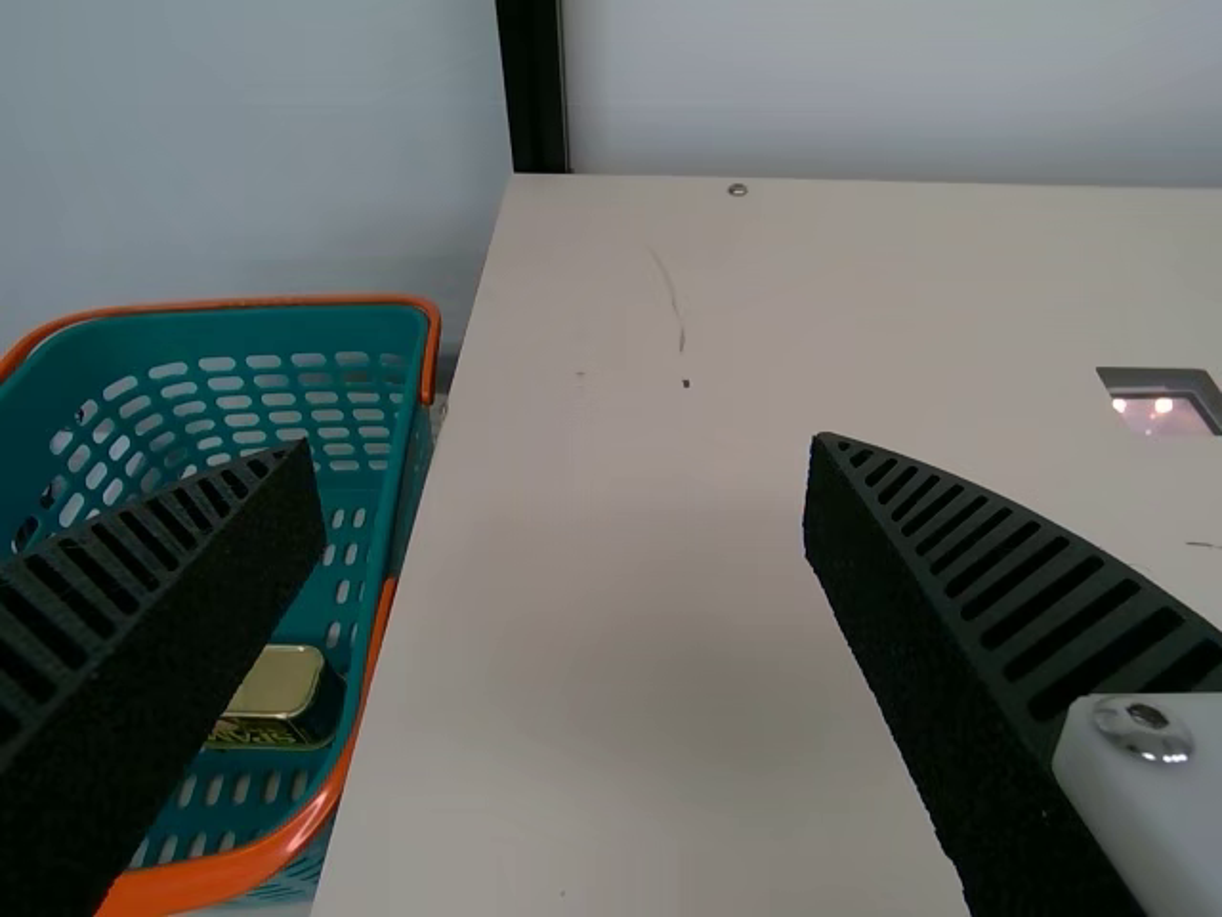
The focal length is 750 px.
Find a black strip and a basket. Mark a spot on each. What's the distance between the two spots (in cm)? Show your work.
Black strip: pixel (527, 81), depth ≈ 50.7 cm
Basket: pixel (121, 400), depth ≈ 53.4 cm
Offset across the image ≈ 36.8 cm
Depth offset = 53.4 − 50.7 = 2.7 cm
Distance = √(offset across the image² + depth offset²) = √(36.8² + 2.7²) = 36.9 cm
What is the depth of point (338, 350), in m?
0.552
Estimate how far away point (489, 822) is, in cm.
26.1
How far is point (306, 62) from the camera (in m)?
0.545
